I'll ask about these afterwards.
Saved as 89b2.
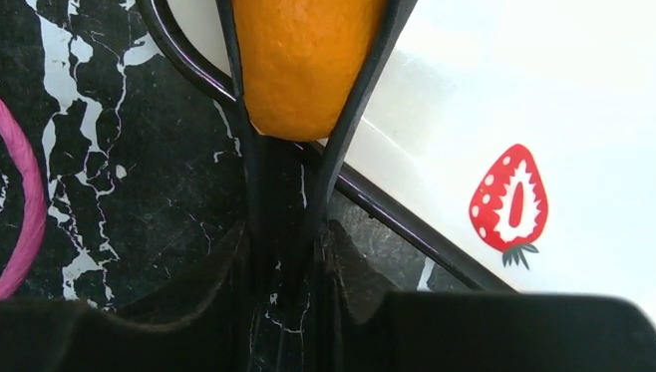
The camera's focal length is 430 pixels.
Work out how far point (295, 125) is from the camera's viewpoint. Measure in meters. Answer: 0.107
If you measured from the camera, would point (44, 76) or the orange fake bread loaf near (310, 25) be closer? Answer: orange fake bread loaf near (310, 25)
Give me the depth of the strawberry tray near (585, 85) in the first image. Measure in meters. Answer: 0.154
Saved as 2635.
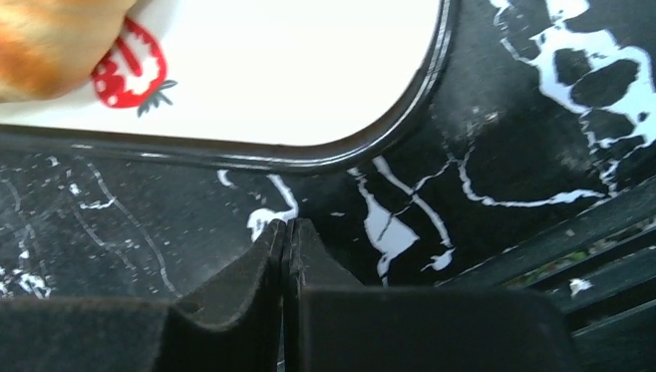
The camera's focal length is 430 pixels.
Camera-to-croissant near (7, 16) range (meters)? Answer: 0.101
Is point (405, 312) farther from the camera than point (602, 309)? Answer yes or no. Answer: No
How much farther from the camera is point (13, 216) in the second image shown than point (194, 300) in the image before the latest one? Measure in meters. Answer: 0.099
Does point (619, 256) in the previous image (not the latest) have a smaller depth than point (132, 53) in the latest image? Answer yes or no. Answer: No
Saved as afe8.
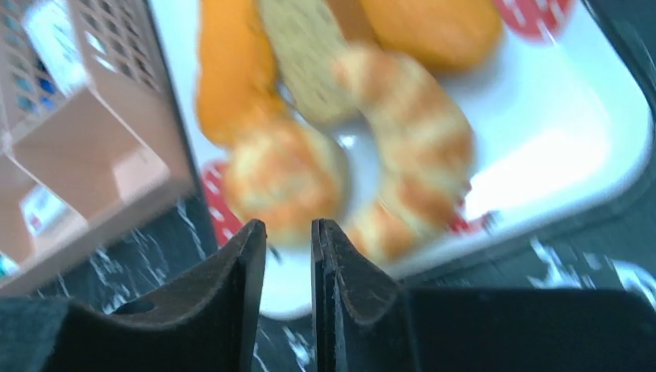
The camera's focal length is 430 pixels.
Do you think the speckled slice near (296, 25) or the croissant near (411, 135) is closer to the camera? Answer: croissant
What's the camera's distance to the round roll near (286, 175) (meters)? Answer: 0.242
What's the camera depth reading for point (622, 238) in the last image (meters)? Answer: 0.222
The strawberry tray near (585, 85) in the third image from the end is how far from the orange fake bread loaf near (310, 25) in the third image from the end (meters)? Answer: 0.115
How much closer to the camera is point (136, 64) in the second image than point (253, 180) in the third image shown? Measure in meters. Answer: 0.102
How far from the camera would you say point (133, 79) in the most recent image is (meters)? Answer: 0.305
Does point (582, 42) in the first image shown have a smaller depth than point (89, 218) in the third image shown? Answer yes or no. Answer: Yes
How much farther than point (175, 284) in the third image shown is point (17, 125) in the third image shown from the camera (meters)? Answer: 0.205
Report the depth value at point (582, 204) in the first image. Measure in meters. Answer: 0.163
